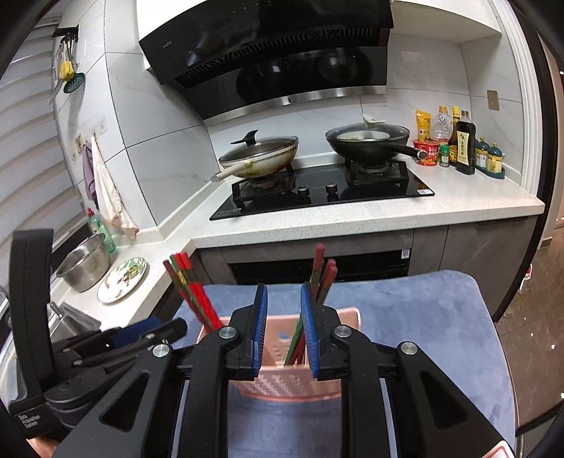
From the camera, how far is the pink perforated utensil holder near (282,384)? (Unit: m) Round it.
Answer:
Approx. 0.22 metres.
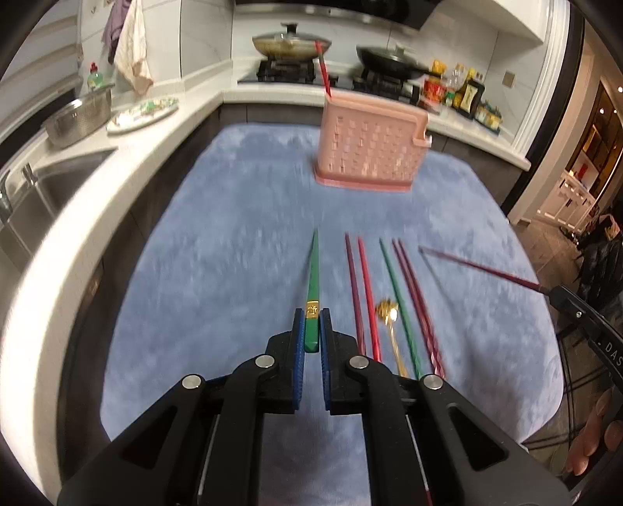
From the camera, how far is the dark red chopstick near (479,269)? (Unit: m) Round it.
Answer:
Approx. 0.32 metres.
